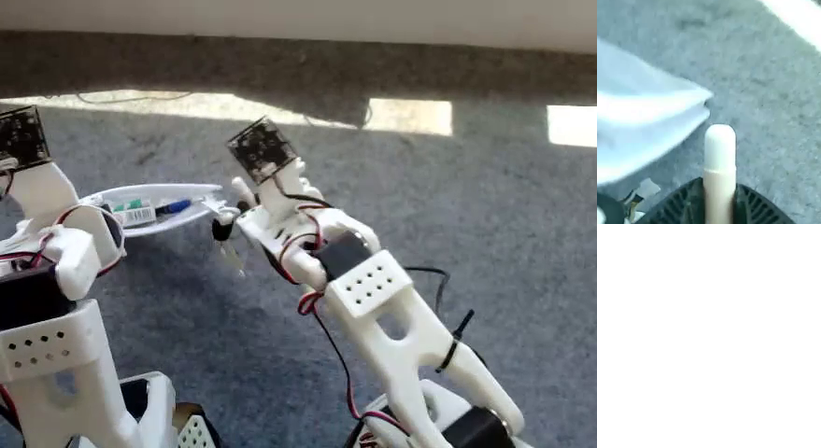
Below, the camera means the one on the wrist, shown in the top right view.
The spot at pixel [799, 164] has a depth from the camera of 25.2 cm.
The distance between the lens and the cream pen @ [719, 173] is 11.8 cm.
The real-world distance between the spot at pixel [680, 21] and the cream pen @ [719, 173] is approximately 23.2 cm.
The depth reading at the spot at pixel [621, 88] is 27.6 cm.
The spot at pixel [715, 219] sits 12.2 cm from the camera.
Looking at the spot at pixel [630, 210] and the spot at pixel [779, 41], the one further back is the spot at pixel [779, 41].
